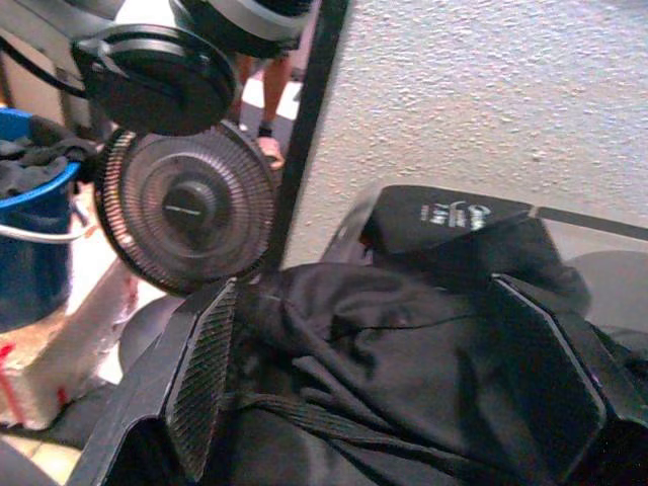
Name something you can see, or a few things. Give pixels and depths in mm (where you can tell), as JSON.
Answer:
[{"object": "black cloth", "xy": [404, 355]}, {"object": "standing fan", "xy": [187, 209], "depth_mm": 740}]

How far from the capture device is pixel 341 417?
0.474ft

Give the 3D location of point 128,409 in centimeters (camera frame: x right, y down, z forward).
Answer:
(-3.2, 2.9, 6.6)

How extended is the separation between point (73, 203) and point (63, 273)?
0.143 metres

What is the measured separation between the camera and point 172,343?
0.079 meters

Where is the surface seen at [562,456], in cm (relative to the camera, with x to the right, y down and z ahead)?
(4.4, 4.1, 7.4)

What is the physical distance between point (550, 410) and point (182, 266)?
78.7cm

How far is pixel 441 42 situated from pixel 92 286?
0.822m

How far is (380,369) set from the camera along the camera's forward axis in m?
0.141

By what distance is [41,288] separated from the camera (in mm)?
739

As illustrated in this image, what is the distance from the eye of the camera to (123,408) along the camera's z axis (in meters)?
0.067

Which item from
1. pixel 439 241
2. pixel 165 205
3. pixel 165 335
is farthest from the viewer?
pixel 165 205

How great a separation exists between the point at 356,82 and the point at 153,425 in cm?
42.1

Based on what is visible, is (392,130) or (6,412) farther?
(6,412)

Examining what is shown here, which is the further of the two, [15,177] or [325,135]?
[15,177]

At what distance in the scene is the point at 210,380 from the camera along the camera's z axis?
0.085 m

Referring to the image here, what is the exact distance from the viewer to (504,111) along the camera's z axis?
16.45 inches

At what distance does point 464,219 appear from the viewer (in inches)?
10.91
